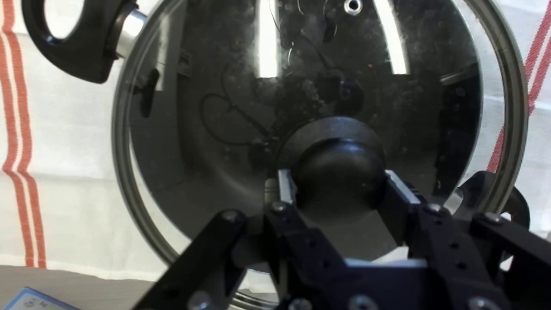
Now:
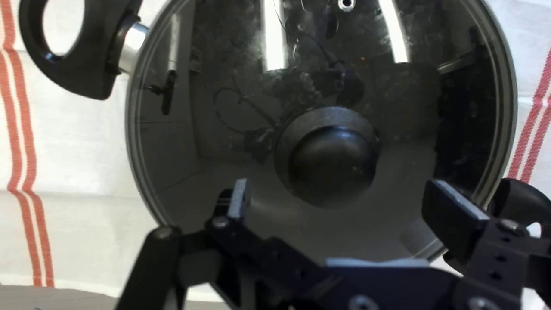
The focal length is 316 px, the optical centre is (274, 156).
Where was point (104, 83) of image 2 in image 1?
[102, 67]
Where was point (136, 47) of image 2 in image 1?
[134, 34]
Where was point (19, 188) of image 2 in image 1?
[14, 169]
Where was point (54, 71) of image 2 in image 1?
[53, 54]
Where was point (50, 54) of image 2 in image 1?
[50, 37]
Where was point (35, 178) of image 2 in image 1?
[30, 159]
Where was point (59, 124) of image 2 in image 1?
[55, 107]
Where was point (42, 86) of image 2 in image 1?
[40, 70]
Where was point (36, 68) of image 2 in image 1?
[36, 51]
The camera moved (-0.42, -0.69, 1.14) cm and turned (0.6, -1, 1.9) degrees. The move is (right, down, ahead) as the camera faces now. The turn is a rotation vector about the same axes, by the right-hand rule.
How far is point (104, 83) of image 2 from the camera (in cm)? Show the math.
Match in image 1: (102, 67)
Lens distortion: small
Corrected for the turn = (102, 67) rotated by (-0.6, 1, -1.9) degrees = (107, 77)
Shift in y = 77 - 83 = -6 px, too small to triangulate
Depth by eye ≈ 21.7 cm
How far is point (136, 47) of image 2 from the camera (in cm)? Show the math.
Match in image 1: (134, 34)
Lens distortion: small
Corrected for the turn = (134, 34) rotated by (-0.6, 1, -1.9) degrees = (137, 43)
Shift in y = 43 - 47 = -4 px, too small to triangulate
Depth by eye ≈ 20.7 cm
